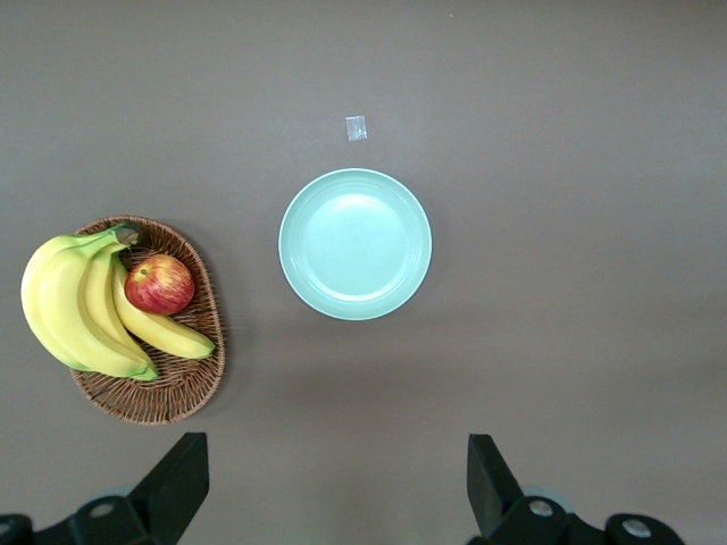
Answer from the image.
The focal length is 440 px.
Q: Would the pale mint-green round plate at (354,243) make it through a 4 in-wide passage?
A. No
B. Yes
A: A
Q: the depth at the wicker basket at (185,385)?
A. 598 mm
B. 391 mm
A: A
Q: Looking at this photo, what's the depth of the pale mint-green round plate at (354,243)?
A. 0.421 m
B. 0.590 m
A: B
